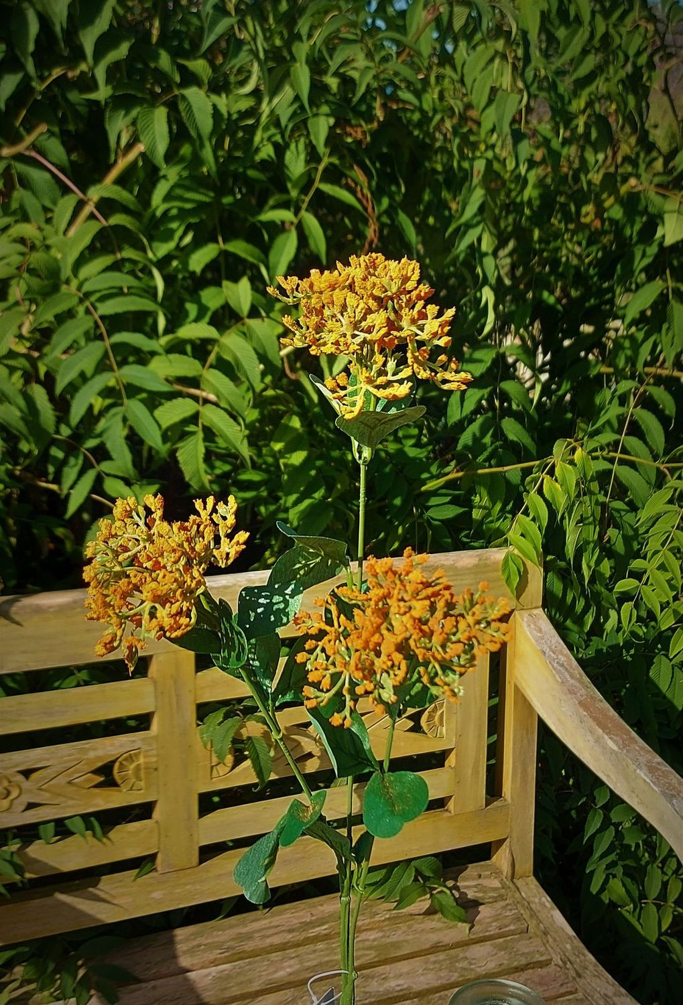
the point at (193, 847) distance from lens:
118.2cm
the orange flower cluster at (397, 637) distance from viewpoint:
68.7cm
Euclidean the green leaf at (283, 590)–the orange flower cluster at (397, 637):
15.8cm
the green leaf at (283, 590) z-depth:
83.1cm
